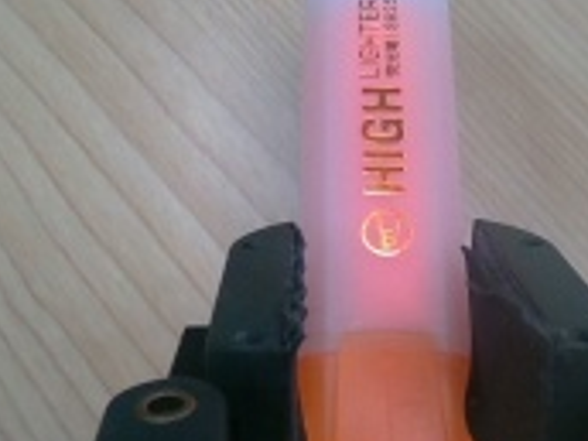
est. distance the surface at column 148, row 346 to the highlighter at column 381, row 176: 7.2 centimetres.
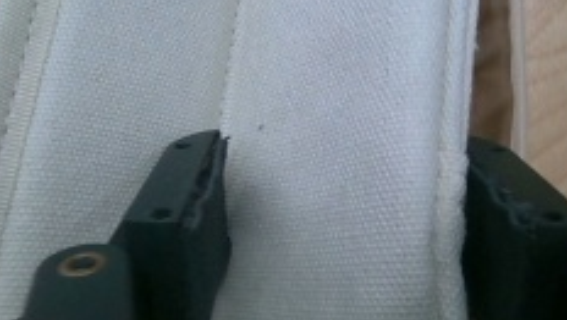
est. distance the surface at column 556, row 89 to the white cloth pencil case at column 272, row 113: 7.2 centimetres.
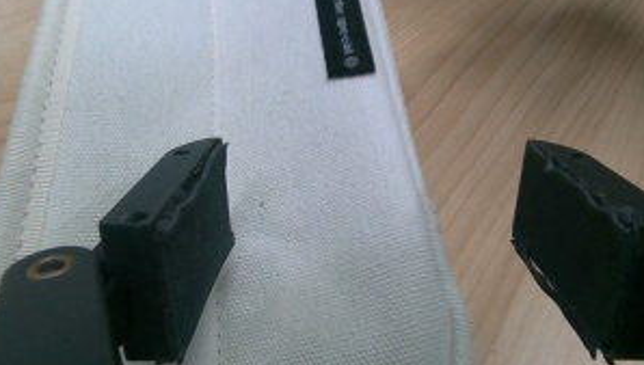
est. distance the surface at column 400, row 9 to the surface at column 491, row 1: 5.9 centimetres.
